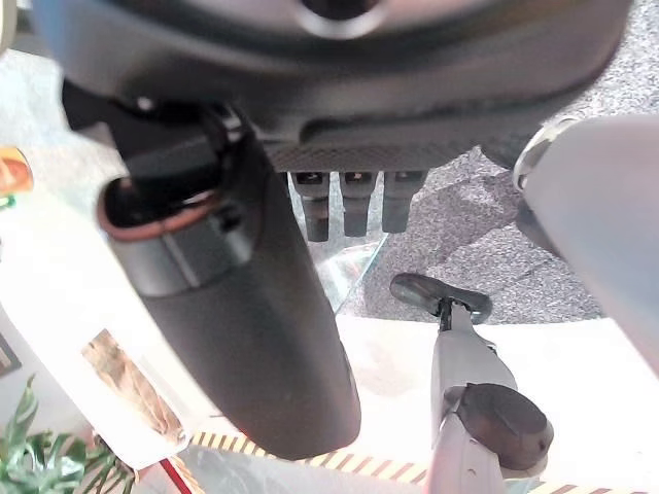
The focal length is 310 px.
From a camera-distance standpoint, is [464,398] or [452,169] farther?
[452,169]

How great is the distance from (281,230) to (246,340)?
0.092 feet

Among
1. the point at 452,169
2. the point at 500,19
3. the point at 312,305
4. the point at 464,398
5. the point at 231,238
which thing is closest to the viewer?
the point at 500,19

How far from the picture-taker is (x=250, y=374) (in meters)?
0.08

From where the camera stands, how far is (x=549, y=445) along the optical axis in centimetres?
28.3

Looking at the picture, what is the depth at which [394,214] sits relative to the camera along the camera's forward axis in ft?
0.46

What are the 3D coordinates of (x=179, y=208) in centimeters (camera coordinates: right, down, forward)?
(-2.9, -0.9, 6.1)

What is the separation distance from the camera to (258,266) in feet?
0.22

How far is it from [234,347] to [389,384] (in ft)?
2.77

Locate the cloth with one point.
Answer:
(122, 382)

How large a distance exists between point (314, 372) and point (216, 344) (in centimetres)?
3.0

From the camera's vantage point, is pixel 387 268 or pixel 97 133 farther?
pixel 387 268

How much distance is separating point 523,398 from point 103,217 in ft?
1.26

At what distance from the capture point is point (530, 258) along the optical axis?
0.58m

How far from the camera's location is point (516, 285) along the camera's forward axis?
61.5cm

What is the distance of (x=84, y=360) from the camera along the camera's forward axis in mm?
464

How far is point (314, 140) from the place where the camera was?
6.6 centimetres

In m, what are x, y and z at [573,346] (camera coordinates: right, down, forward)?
(0.495, 0.182, 0.618)
